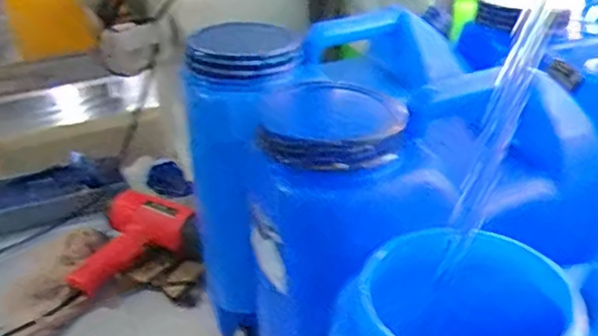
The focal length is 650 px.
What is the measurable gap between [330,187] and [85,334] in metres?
0.57

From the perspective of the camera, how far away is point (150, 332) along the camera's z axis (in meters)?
0.92

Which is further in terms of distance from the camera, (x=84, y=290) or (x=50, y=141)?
(x=50, y=141)

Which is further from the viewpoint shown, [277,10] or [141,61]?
[277,10]

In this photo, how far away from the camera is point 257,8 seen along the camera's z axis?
117.9cm

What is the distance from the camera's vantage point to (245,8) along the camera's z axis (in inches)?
45.37

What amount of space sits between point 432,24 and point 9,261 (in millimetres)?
742

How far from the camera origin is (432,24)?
0.74 metres

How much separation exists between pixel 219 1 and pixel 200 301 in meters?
0.48

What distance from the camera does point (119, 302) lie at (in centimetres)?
96.3

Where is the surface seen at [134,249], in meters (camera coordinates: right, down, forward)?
(-0.255, 0.126, 1.011)

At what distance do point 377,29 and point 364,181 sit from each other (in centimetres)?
28.4

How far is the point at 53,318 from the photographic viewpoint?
3.023 feet

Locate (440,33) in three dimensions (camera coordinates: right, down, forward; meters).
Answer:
(0.159, -0.151, 0.721)

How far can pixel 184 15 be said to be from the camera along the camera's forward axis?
103.5cm

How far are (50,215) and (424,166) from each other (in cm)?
81.4

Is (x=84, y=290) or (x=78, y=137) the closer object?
(x=84, y=290)

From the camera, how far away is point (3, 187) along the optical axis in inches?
44.94

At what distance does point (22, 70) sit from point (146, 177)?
314mm

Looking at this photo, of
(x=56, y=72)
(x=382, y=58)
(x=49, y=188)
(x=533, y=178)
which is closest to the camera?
(x=533, y=178)

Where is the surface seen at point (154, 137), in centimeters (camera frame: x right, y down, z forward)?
(-26.1, -5.5, 118.0)

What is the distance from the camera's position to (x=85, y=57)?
1.24 meters

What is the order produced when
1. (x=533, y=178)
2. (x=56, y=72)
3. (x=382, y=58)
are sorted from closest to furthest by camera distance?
(x=533, y=178)
(x=382, y=58)
(x=56, y=72)
